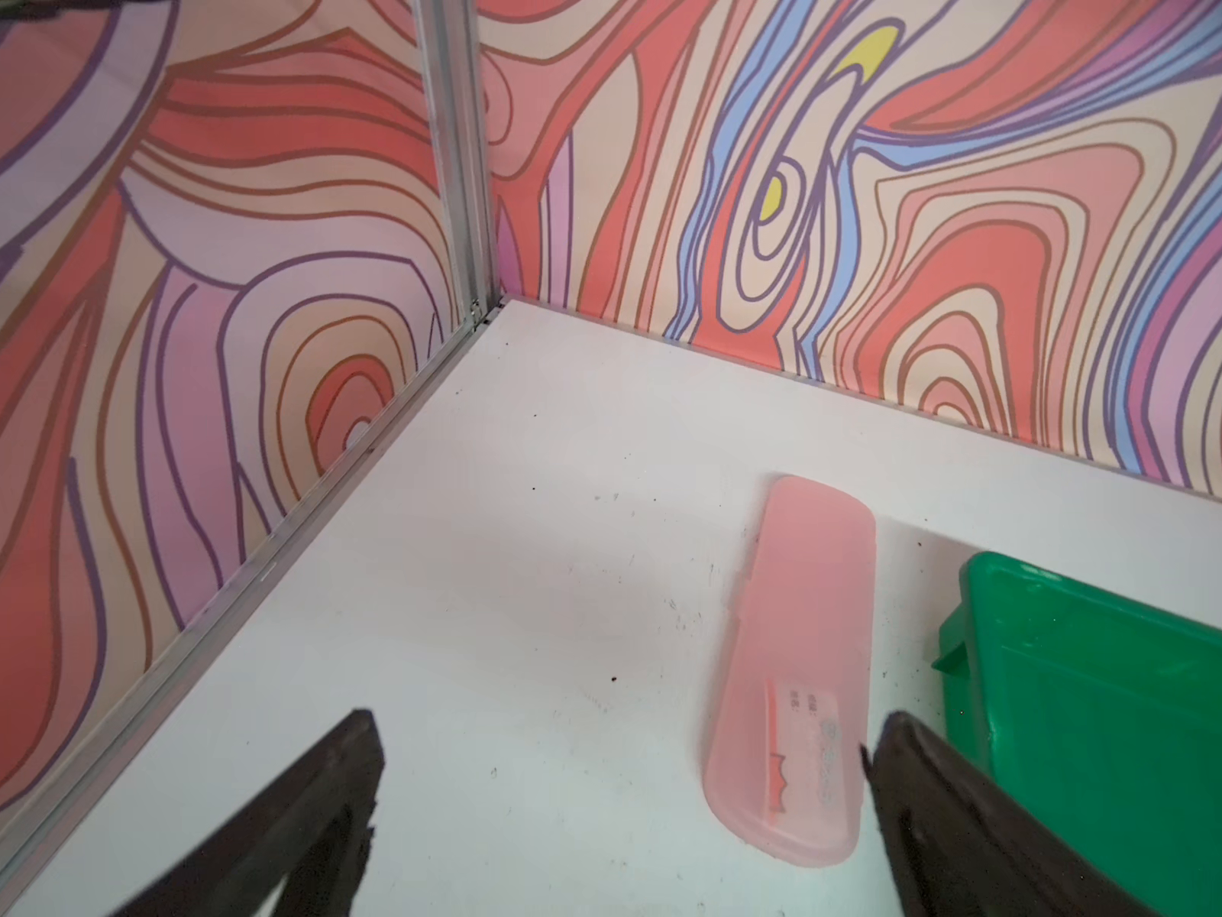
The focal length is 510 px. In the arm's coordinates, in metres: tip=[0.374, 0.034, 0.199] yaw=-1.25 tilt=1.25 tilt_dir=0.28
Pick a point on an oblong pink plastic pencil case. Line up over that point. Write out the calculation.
Oblong pink plastic pencil case: pixel (803, 659)
Spot straight below the gripper: (579, 889)
Error right in the image: about 0.121 m
Error up in the image: about 0.094 m
Image right, in the arm's axes = (cos(yaw), sin(yaw)) = (cos(-1.25), sin(-1.25)) = (0.315, -0.949)
Image up, in the arm's axes = (-sin(yaw), cos(yaw)) = (0.949, 0.315)
Move = error right * image right + error up * image up = 0.121 * (0.315, -0.949) + 0.094 * (0.949, 0.315) = (0.127, -0.085) m
New position = tip + move = (0.374, 0.034) + (0.127, -0.085) = (0.501, -0.051) m
Distance to move = sqrt(0.127^2 + (-0.085)^2) = 0.153 m
Lined up already (within 0.02 m)? 0.153 >= 0.02, so no
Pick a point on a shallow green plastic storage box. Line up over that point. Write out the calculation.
Shallow green plastic storage box: pixel (972, 602)
Spot straight below the gripper: (579, 889)
Error right in the image: about 0.201 m
Error up in the image: about 0.106 m
Image right, in the arm's axes = (cos(yaw), sin(yaw)) = (cos(-1.25), sin(-1.25)) = (0.315, -0.949)
Image up, in the arm's axes = (-sin(yaw), cos(yaw)) = (0.949, 0.315)
Move = error right * image right + error up * image up = 0.201 * (0.315, -0.949) + 0.106 * (0.949, 0.315) = (0.164, -0.157) m
New position = tip + move = (0.374, 0.034) + (0.164, -0.157) = (0.538, -0.123) m
Distance to move = sqrt(0.164^2 + (-0.157)^2) = 0.227 m
Lined up already (within 0.02 m)? 0.227 >= 0.02, so no
